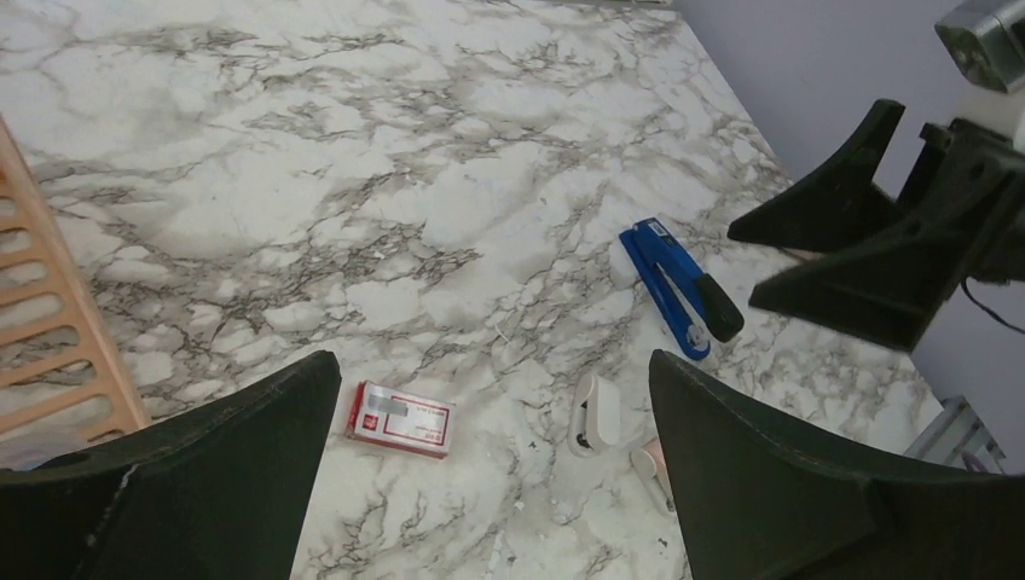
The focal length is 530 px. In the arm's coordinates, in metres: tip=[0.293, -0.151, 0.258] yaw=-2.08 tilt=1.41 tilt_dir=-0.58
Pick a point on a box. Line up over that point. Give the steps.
Box: at (400, 419)
Going straight down, the gripper lands at: (346, 494)
Offset right in the picture ~ 0.027 m
Offset up in the picture ~ 0.048 m
Picture right, in the arm's axes = (cos(yaw), sin(yaw)) = (cos(-2.08), sin(-2.08)) = (-0.487, -0.873)
Picture up, in the arm's axes = (-sin(yaw), cos(yaw)) = (0.873, -0.487)
Move = offset right * picture right + offset up * picture up = 0.027 * (-0.487, -0.873) + 0.048 * (0.873, -0.487) = (0.029, -0.047) m
Goal = tip + move = (0.293, -0.151) + (0.029, -0.047) = (0.322, -0.198) m
Length of the move = sqrt(0.029**2 + (-0.047)**2) = 0.055 m
Lined up before moving (within 0.02 m)? 0.055 >= 0.02, so no
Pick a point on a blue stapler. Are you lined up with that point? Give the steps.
Blue stapler: at (660, 256)
Going straight down, the gripper lands at: (346, 494)
Offset right in the picture ~ 0.265 m
Offset up in the picture ~ 0.237 m
Picture right, in the arm's axes = (cos(yaw), sin(yaw)) = (cos(-2.08), sin(-2.08)) = (-0.487, -0.873)
Picture up, in the arm's axes = (-sin(yaw), cos(yaw)) = (0.873, -0.487)
Move = offset right * picture right + offset up * picture up = 0.265 * (-0.487, -0.873) + 0.237 * (0.873, -0.487) = (0.078, -0.347) m
Goal = tip + move = (0.293, -0.151) + (0.078, -0.347) = (0.371, -0.498) m
Length of the move = sqrt(0.078**2 + (-0.347)**2) = 0.356 m
Lined up (within 0.02 m)? 0.356 >= 0.02, so no
